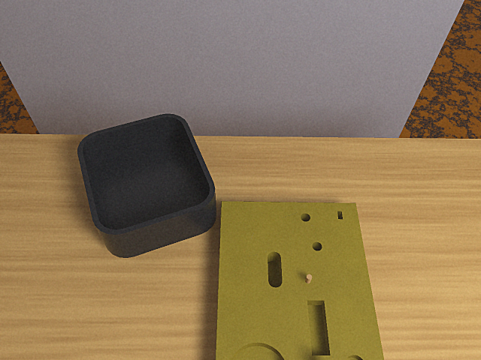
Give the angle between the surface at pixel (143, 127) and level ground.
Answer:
89 deg
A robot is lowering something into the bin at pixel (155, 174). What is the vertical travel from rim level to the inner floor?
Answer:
1.7 inches
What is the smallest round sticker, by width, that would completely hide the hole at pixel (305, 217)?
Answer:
0.4 inches
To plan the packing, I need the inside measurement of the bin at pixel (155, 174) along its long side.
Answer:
4.7 inches
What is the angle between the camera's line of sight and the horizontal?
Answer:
54 deg
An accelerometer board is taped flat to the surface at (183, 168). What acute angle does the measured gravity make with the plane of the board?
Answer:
90 deg
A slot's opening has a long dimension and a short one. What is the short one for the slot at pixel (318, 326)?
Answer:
0.6 inches
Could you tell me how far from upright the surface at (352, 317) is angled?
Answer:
90 deg
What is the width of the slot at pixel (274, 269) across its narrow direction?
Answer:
0.5 inches
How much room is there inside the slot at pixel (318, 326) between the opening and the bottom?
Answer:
0.5 inches
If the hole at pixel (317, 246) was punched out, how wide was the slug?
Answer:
0.4 inches
